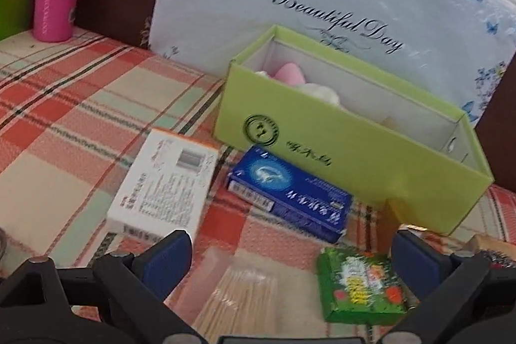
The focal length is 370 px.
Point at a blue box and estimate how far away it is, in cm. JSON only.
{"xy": [266, 181], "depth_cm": 32.5}
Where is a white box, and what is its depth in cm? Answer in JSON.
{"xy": [160, 197], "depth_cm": 26.8}
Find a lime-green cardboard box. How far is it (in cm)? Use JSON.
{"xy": [430, 163], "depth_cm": 33.2}
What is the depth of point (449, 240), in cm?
37.7
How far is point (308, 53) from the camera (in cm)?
46.6
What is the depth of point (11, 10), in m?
0.37
